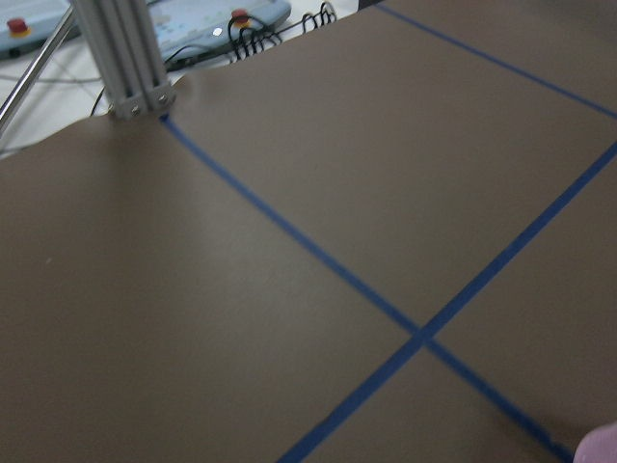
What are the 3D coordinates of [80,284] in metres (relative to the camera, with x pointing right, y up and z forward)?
(-0.184, -0.041, 0.360)

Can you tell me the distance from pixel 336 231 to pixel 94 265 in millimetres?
207

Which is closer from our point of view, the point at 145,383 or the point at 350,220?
the point at 145,383

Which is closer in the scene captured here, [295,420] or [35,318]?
[295,420]

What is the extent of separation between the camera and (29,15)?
0.847m

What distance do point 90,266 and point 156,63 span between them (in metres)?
0.234

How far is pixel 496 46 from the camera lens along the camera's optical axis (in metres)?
0.635

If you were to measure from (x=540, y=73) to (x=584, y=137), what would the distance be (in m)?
0.135

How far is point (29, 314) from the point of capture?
34.1 cm

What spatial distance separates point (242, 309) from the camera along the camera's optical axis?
348mm

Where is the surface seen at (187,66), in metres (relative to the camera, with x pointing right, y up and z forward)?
(-0.202, 0.280, 0.748)

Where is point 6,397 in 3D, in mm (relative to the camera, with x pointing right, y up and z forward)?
(-204, -111, 300)

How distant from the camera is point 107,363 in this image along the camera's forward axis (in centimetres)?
31.8

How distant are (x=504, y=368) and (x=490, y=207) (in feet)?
0.536

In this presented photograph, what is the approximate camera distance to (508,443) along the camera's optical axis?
0.288 metres

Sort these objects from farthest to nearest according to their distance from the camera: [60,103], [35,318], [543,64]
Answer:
1. [60,103]
2. [543,64]
3. [35,318]

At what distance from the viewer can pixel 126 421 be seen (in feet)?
0.959

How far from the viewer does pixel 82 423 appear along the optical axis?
290mm

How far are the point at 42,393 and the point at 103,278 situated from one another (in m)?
0.096

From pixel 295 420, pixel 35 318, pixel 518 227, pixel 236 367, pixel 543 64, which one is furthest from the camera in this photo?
pixel 543 64

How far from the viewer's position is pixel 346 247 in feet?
1.280

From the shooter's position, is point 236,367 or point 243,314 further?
point 243,314

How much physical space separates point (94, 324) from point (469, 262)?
0.999 feet
